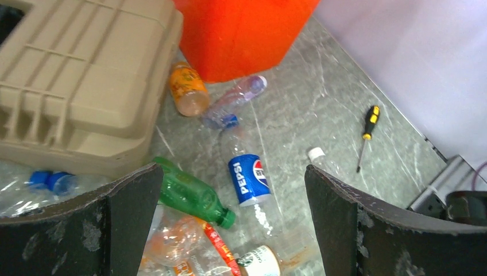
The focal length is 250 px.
Query: If someone meant to list the blue cap at pixel x=39, y=176 and the Pepsi bottle at pixel x=261, y=217 from left to right but mistakenly went right to left, which would they name first, the Pepsi bottle at pixel x=261, y=217 or the blue cap at pixel x=39, y=176?
Result: the Pepsi bottle
Query: If you stood facing the lens, would the green bottle at pixel x=188, y=195 be on your right compared to the blue cap at pixel x=39, y=176?
Result: no
